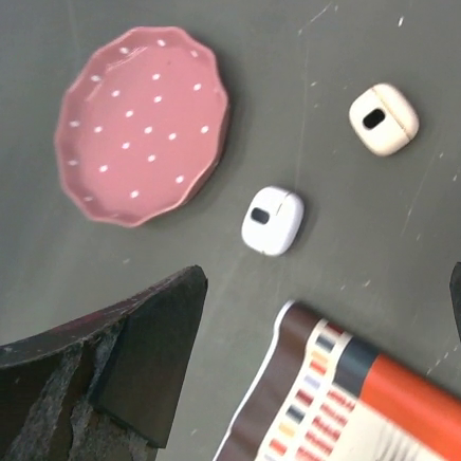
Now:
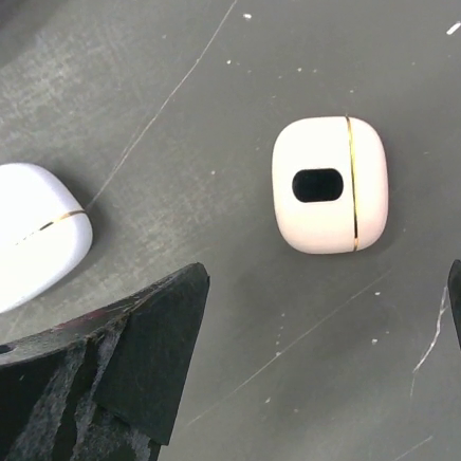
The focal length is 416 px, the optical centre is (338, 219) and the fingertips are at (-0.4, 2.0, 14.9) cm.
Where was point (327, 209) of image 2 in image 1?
[383, 126]
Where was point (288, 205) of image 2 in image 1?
[365, 135]
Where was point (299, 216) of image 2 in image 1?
[373, 137]
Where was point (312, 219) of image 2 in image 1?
[380, 135]
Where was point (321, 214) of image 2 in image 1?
[382, 130]
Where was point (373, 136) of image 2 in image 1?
[388, 86]
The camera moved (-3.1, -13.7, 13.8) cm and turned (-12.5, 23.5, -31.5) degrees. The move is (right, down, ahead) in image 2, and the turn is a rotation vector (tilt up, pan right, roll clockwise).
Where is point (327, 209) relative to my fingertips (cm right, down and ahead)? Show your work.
Match in image 1: (383, 126)
Lens distortion: small
Without the rotation = (383, 126) rotated by (12.5, -23.5, 31.5) degrees = (287, 19)
Disparity in y = 19 - 209 = -190 px
Pixels from centre = 19 - 219 = -200 px
Depth = (focal length × move down - pixels from centre × move ahead) / disparity = (416 × (-13.7) - (-200) × 13.8) / (-190) = (-5699.2 - (-2760)) / (-190) = -2939.2 / (-190) = 15.5 cm
Right of the camera = (x - centre x) × depth / focal length = (327 - 338) × 15.5 / 416 = -0.4 cm
Down from the camera = (y - centre y) × depth / focal length = (209 - 219) × 15.5 / 416 = -0.4 cm
Offset = (right, down, depth) - fingertips = (-0.4, -0.4, 15.5) - (-0.4, 2.0, 14.9) = (0.0, -2.4, 0.6) cm
Between the fingers? no
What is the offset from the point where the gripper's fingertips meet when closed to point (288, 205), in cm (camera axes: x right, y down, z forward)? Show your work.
Match in image 1: (365, 135)
Lens distortion: small
Without the rotation = (365, 135) rotated by (12.5, -23.5, 31.5) degrees = (266, 14)
Disparity in y = 14 - 205 = -191 px
Pixels from centre = 14 - 219 = -205 px
Depth = (focal length × move down - pixels from centre × move ahead) / disparity = (416 × (-13.7) - (-205) × 13.8) / (-191) = (-5699.2 - (-2829)) / (-191) = -2870.2 / (-191) = 15.0 cm
Right of the camera = (x - centre x) × depth / focal length = (288 - 338) × 15.0 / 416 = -1.8 cm
Down from the camera = (y - centre y) × depth / focal length = (205 - 219) × 15.0 / 416 = -0.5 cm
Offset = (right, down, depth) - fingertips = (-1.8, -0.5, 15.0) - (-0.4, 2.0, 14.9) = (-1.4, -2.5, 0.1) cm
Between the fingers? no
